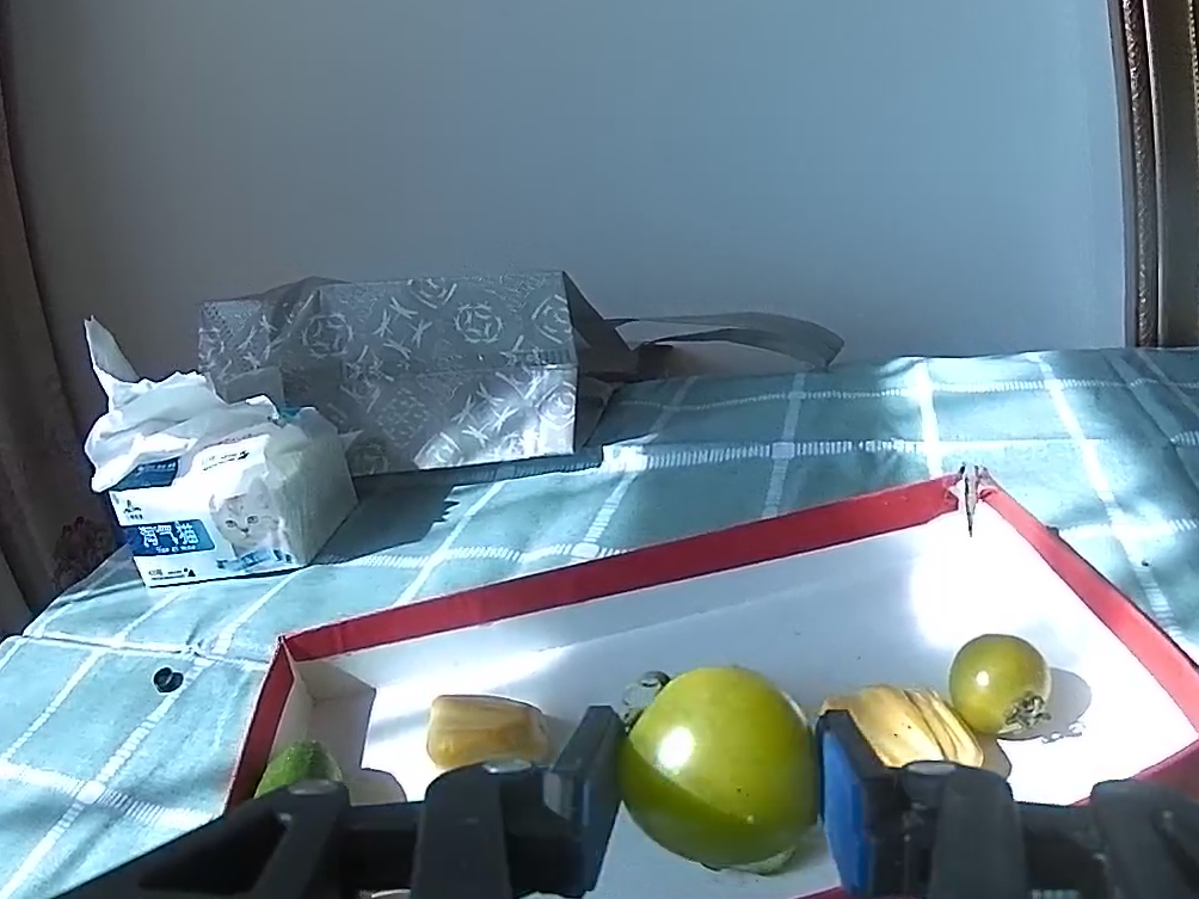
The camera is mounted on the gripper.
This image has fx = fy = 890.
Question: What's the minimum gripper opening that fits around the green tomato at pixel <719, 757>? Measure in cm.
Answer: 3.3 centimeters

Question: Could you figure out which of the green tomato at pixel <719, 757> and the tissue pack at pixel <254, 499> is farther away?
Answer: the tissue pack

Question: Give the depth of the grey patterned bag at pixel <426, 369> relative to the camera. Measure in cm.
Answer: 55.7 centimeters

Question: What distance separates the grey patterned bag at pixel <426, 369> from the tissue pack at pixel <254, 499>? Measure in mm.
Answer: 151 millimeters

